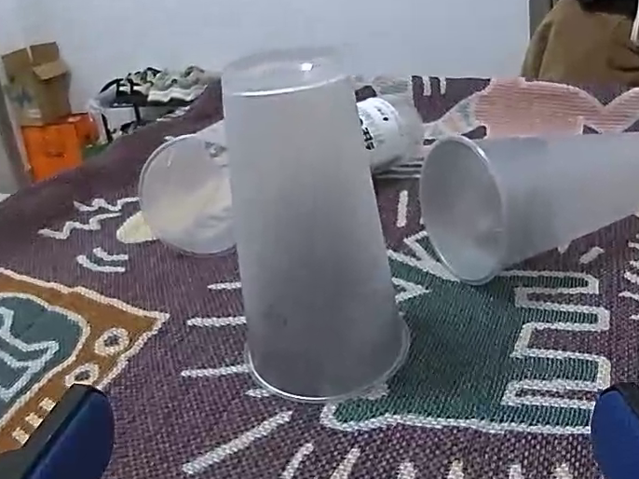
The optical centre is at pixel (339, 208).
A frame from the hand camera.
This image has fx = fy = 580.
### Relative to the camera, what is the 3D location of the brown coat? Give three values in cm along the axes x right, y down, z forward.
(43.4, -34.4, 103.0)

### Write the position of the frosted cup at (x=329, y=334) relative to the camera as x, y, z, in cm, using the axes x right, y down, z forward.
(-1.0, 4.9, 25.1)

